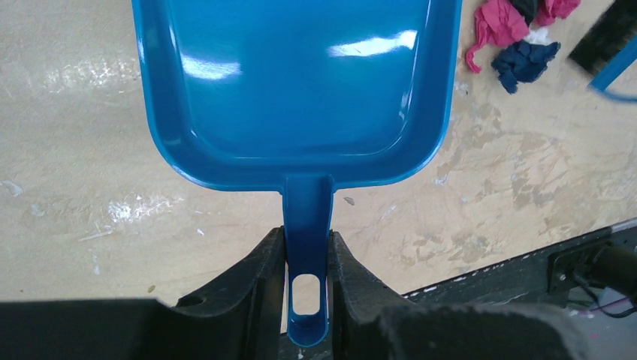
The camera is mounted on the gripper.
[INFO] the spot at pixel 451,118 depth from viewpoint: 14in
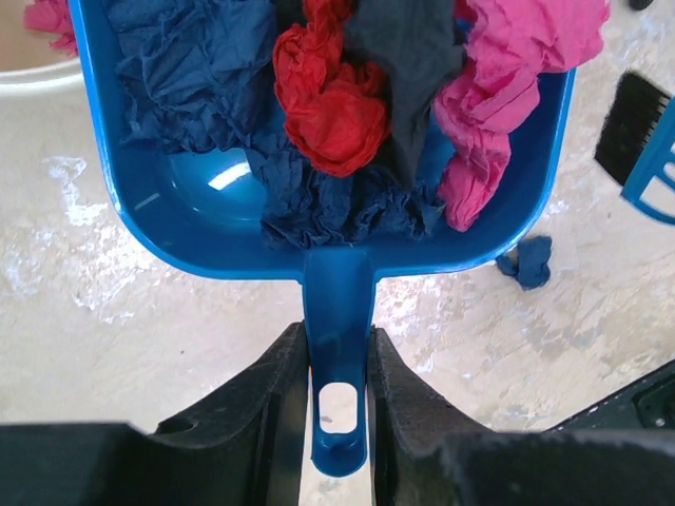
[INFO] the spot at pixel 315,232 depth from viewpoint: 5in
